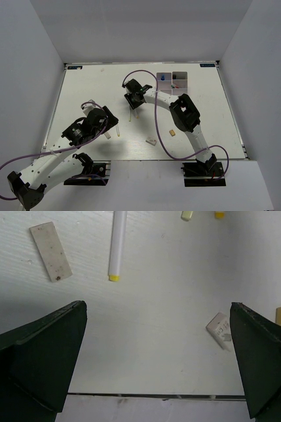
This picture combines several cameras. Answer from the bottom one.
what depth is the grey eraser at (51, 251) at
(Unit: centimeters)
23.7
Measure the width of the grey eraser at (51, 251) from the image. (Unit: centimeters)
2.1
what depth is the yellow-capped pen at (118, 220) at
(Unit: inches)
10.7
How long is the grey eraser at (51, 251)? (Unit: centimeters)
5.5
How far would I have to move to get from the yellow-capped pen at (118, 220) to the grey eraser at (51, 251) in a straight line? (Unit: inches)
3.0
